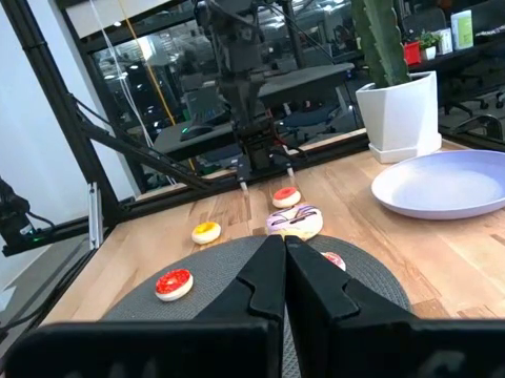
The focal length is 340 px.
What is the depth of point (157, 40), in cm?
340.0
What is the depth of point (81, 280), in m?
0.568
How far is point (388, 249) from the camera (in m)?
0.402
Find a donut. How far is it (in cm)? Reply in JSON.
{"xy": [175, 282], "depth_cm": 43.1}
